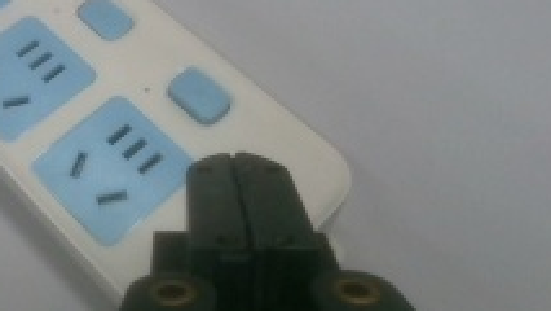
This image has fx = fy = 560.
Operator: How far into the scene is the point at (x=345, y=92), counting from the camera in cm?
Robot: 21.0
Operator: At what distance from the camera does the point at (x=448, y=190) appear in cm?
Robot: 19.8
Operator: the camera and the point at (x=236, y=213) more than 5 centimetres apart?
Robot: Yes.
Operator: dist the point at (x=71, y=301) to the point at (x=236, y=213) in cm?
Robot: 9.2
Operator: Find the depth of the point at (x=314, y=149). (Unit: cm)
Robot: 16.3
